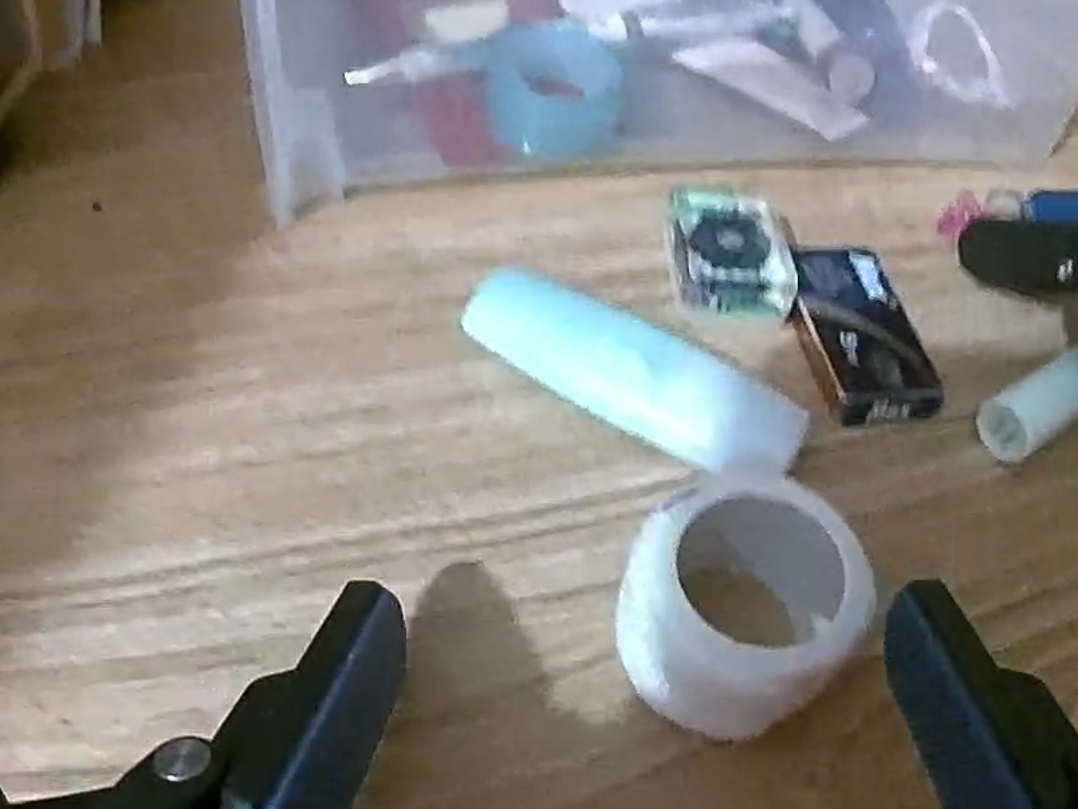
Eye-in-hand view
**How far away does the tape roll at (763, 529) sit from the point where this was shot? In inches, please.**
around 5.3 inches

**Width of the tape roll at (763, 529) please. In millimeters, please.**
around 42 millimeters

